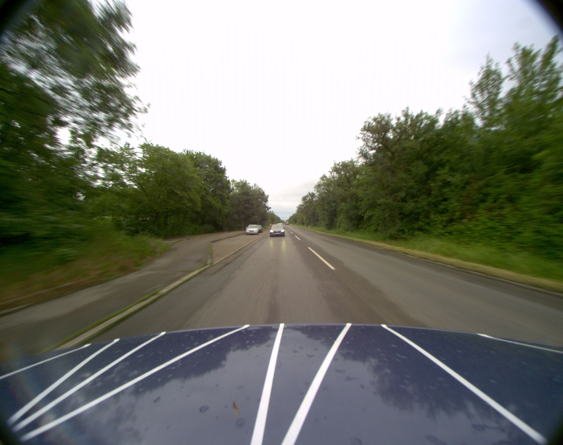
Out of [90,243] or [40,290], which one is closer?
[40,290]

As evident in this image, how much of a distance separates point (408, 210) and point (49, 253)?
16973 mm

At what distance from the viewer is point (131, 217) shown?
76.9 feet

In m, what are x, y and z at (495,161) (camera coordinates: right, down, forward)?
(10.35, -3.07, 9.62)

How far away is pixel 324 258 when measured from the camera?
9175 millimetres

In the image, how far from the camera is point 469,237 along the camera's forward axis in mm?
10092

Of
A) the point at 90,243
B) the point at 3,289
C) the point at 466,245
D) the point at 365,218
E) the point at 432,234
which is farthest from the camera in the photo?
the point at 365,218

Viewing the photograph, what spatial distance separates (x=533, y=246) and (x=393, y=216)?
8.31 m

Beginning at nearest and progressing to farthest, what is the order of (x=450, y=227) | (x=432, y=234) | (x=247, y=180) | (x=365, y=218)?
(x=450, y=227), (x=432, y=234), (x=365, y=218), (x=247, y=180)

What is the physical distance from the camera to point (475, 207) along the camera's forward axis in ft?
35.3

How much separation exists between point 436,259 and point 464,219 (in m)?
3.43

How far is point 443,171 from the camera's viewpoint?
1321cm

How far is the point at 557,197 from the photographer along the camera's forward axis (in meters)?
7.34

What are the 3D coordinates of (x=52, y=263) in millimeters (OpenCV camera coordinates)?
(-5604, 953, 4810)

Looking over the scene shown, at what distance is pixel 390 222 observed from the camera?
15.8 m

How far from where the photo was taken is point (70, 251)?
5891 millimetres

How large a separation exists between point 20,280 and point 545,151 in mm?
19441

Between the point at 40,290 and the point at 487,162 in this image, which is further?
the point at 487,162

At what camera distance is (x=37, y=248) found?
5265 mm

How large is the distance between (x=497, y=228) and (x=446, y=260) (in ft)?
8.04

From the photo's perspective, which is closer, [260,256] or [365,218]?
[260,256]

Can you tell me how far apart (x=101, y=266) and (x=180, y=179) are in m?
23.4

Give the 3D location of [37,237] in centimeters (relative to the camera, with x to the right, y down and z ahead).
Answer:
(-624, 32, 504)
